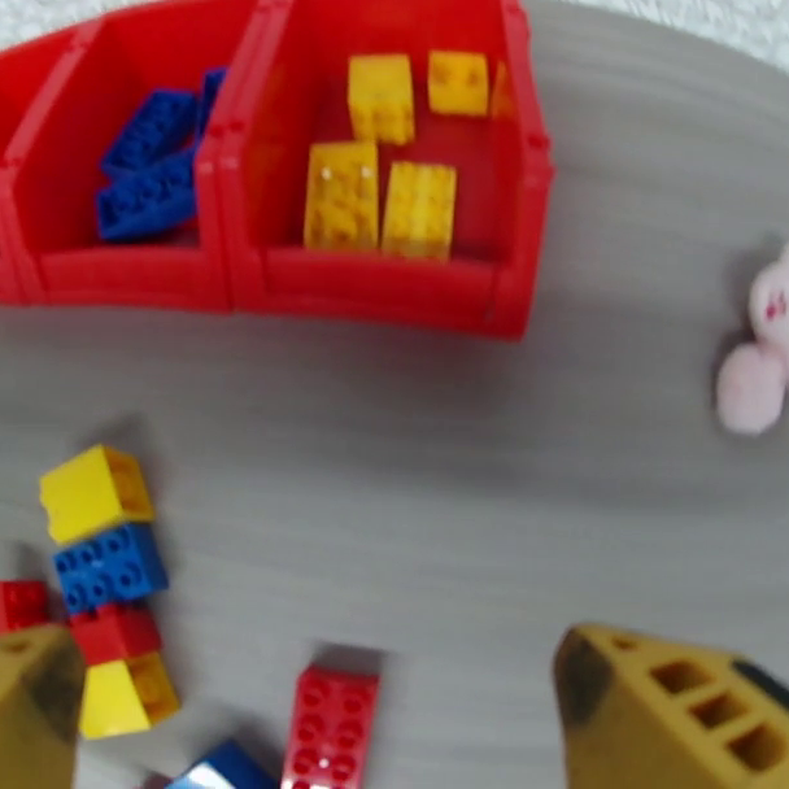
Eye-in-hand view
Q: Answer false or true: in the wrist camera view, the gripper is to the right of the small blue studded plastic brick located at <151, 201>.
A: True.
Q: To centre the blue lego brick located at <110, 569> in a zoomed-in view, which direction should the image itself be dragged, left or right?
A: Right.
Q: If the picture stays fixed, which way must the frame move to put the yellow brick located at <96, 491> in the centre, right or left?
A: Left.
